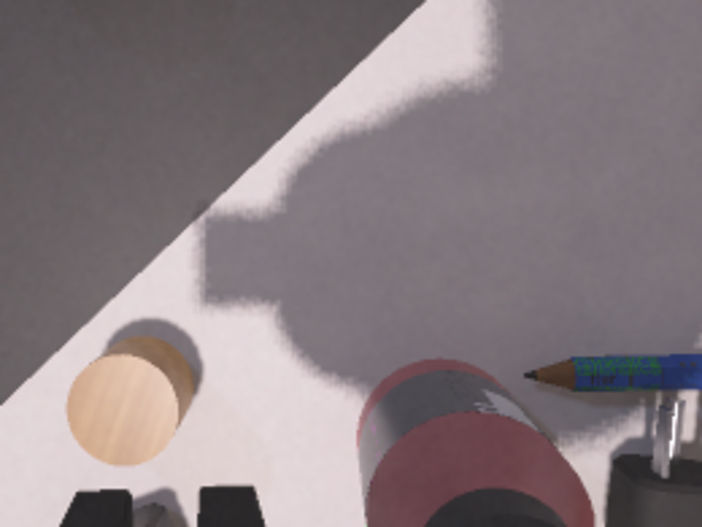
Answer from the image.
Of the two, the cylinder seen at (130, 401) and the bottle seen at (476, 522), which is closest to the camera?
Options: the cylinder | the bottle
the bottle
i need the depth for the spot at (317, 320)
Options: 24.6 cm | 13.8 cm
24.6 cm
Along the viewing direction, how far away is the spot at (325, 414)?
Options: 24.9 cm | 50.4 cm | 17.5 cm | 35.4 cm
24.9 cm
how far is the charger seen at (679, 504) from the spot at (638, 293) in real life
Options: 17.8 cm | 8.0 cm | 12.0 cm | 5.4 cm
5.4 cm
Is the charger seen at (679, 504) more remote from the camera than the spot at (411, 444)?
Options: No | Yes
Yes
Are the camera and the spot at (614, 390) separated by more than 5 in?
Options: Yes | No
Yes
